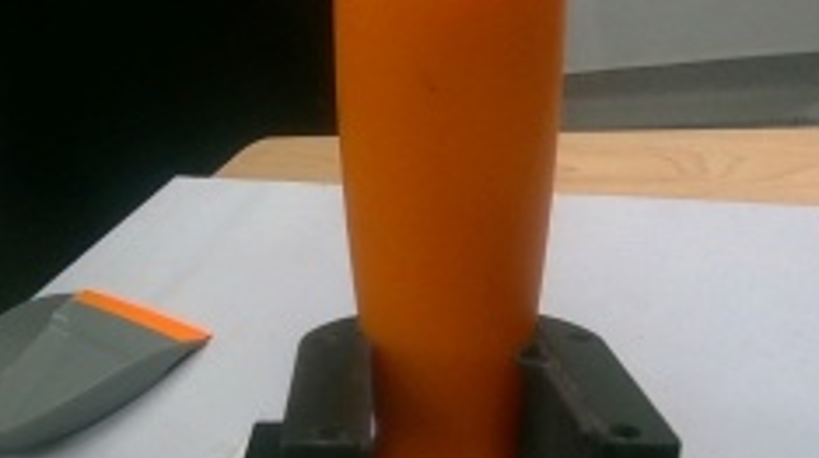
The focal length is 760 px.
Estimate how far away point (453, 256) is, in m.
0.088
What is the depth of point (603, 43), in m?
1.744
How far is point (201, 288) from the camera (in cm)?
52.3
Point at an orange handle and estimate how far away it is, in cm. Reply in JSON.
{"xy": [446, 15], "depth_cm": 7.7}
